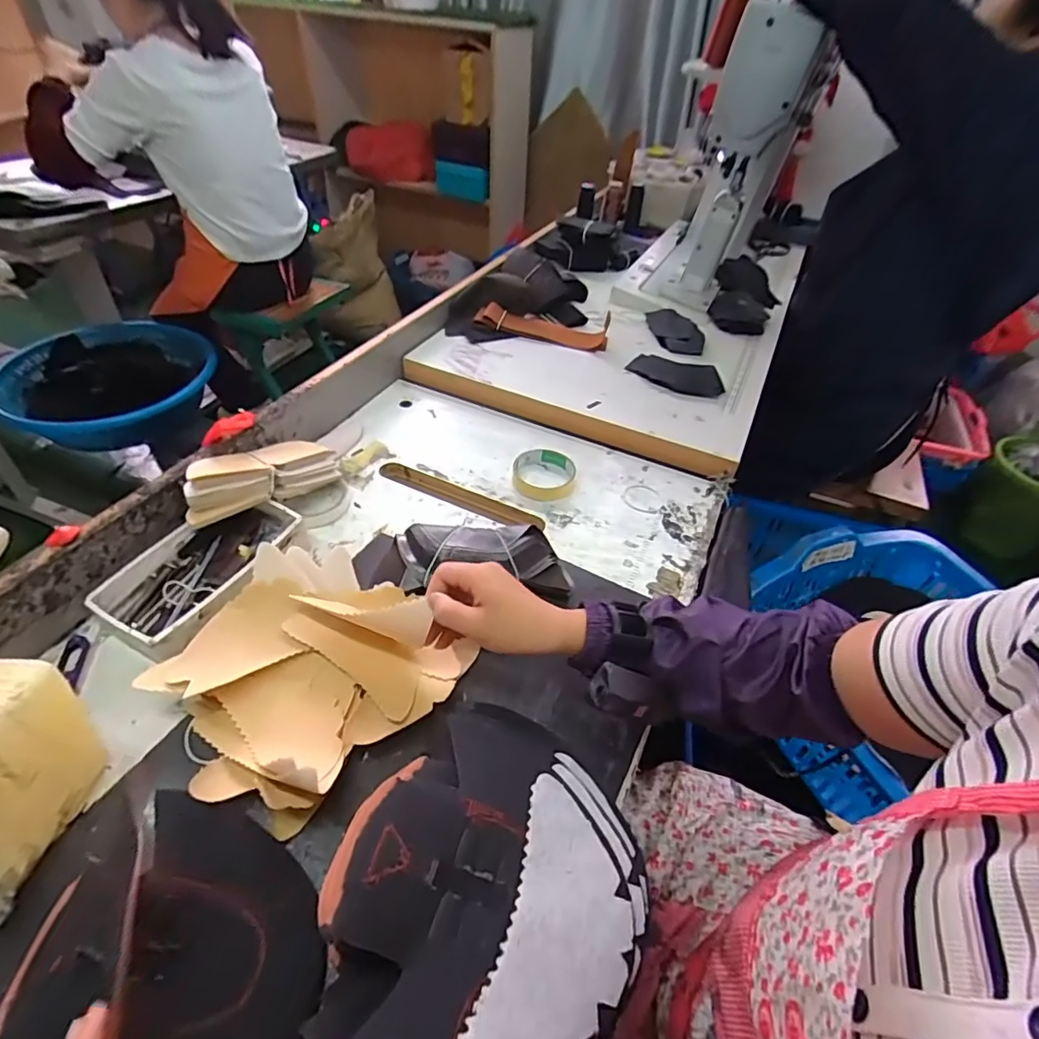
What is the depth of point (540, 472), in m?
0.71
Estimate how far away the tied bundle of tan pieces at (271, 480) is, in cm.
62.3
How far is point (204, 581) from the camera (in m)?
0.54
